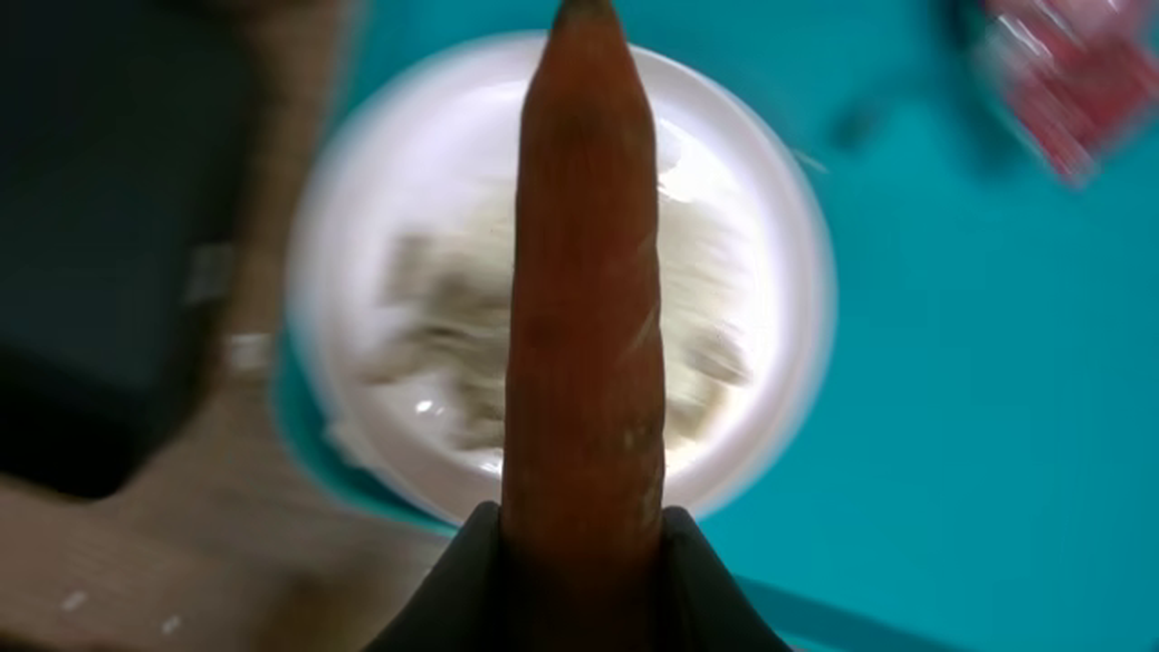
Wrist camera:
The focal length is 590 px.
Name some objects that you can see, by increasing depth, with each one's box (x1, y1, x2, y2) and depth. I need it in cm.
- red plastic package: [983, 0, 1159, 183], 17.4 cm
- white plate: [288, 34, 835, 523], 20.4 cm
- black plastic object: [0, 0, 259, 498], 21.6 cm

